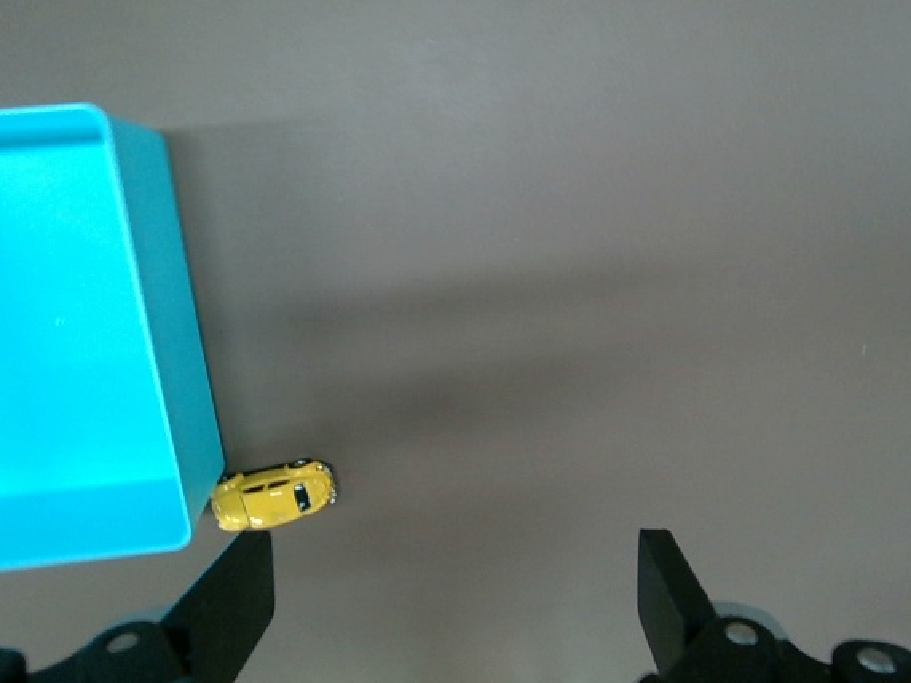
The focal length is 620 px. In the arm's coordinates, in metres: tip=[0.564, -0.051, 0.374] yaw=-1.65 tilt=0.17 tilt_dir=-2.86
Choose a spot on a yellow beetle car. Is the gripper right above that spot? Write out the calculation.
Yellow beetle car: at (265, 498)
Where the gripper would land: (457, 272)
Offset right in the image: about -0.173 m
Offset up in the image: about -0.185 m
Image right, in the arm's axes = (cos(yaw), sin(yaw)) = (cos(-1.65), sin(-1.65)) = (-0.079, -0.997)
Image up, in the arm's axes = (-sin(yaw), cos(yaw)) = (0.997, -0.079)
Move = offset right * image right + offset up * image up = -0.173 * (-0.079, -0.997) + (-0.185) * (0.997, -0.079) = (-0.171, 0.187) m
Target = tip + move = (0.564, -0.051) + (-0.171, 0.187) = (0.393, 0.136) m
Length of the move = sqrt((-0.171)^2 + 0.187^2) = 0.253 m
Lined up (within 0.02 m)? 0.253 >= 0.02, so no
